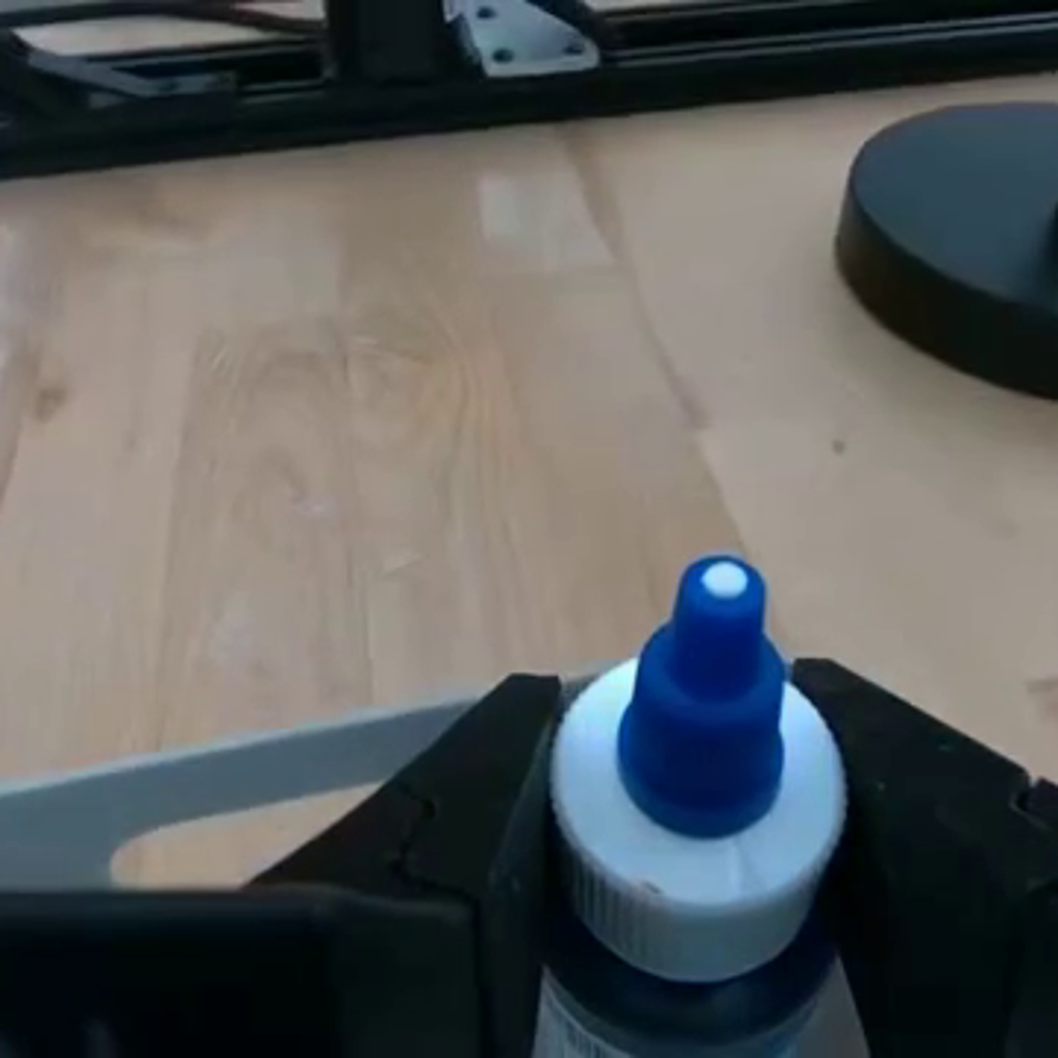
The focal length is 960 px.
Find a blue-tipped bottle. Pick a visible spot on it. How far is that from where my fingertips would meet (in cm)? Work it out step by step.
Where the fingertips would meet: at (679, 697), depth ≈ 10.9 cm
Blue-tipped bottle: at (692, 771), depth ≈ 7.6 cm
Ahead = object depth − fingertip depth = 7.6 − 10.9 = -3.3 cm
Right of the fingertips ≈ -0.2 cm
Down from the fingertips ≈ 0.0 cm
Distance = √(ahead² + right² + down²) = √((-3.3)² + (-0.2)² + 0.0²) = 3.3 cm
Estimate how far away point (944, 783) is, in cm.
7.5
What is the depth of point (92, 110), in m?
0.349
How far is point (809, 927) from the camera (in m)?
0.088
